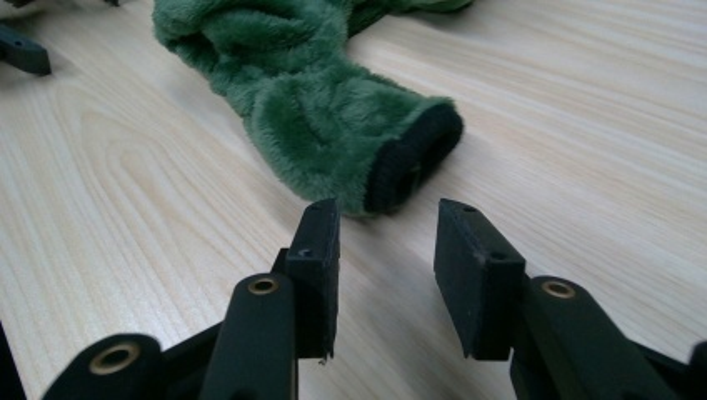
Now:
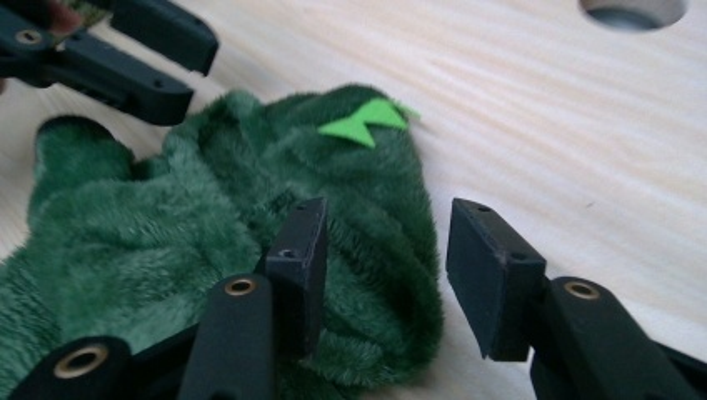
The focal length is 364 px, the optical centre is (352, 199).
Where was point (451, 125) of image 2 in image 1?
out of view
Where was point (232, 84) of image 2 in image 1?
out of view
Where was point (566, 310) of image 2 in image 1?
on the gripper
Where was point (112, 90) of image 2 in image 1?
moved
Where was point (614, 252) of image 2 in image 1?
out of view
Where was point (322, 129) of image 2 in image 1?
out of view
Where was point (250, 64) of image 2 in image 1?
out of view
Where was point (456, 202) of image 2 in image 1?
on the gripper
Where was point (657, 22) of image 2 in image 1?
out of view
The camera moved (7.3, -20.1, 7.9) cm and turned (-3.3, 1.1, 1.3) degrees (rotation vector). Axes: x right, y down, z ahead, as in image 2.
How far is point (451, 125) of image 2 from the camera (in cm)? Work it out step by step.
Same point in image 1: out of view, so can't triangulate
Estimated depth ≈ 17.2 cm
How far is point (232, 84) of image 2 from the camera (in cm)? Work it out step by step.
Same point in image 1: out of view, so can't triangulate
Estimated depth ≈ 21.2 cm
